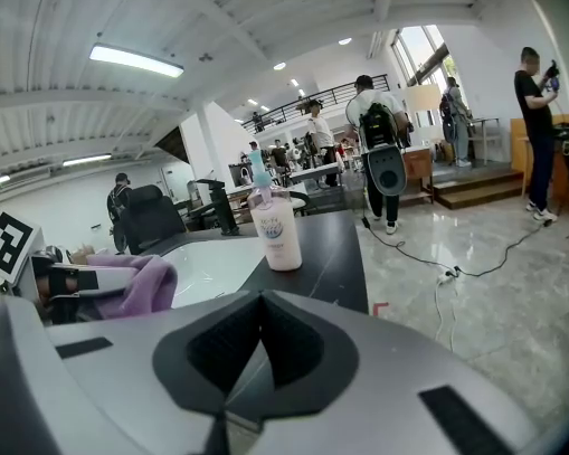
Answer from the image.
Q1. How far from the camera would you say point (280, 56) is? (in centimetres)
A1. 187 cm.

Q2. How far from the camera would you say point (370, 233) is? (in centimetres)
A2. 182 cm.

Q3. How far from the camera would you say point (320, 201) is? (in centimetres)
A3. 251 cm.

